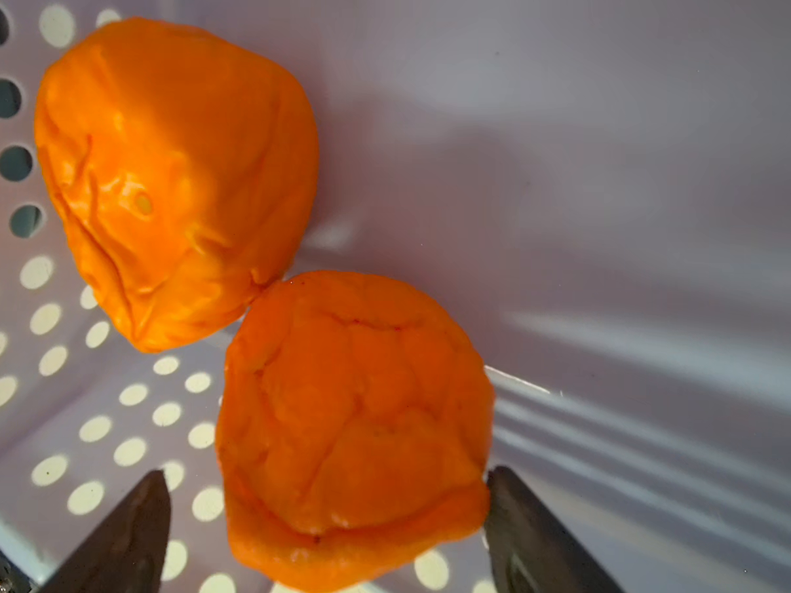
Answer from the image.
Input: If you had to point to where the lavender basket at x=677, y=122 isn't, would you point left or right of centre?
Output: left
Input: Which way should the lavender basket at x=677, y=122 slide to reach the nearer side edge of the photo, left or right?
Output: right
